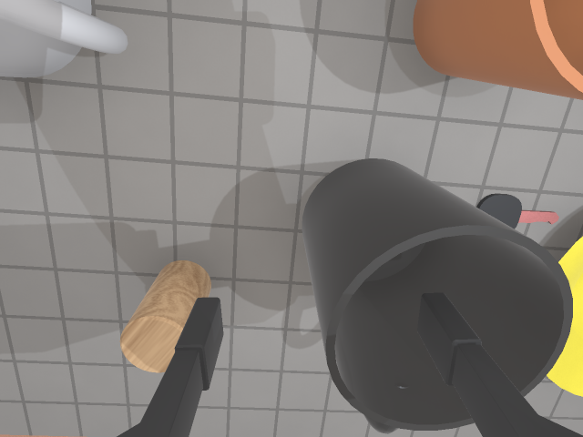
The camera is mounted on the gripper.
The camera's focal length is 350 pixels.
The 3D distance between the mug at 386,306 and the key at 513,210 comes to 0.098 meters.
The camera is separated from the cylinder at 163,315 by 0.162 meters.
The camera is separated from pixel 19,198 by 0.197 meters.
Measured from the camera, the key at 513,210 is 0.210 meters away.
In this image, the depth of the mug at 386,306 is roughly 0.195 meters.
For pixel 213,418 versus pixel 342,108, closer to the camera is pixel 342,108.
Looking through the camera, pixel 485,129 is about 0.195 meters away.
From where the picture was taken, pixel 256,146 is about 0.193 meters away.
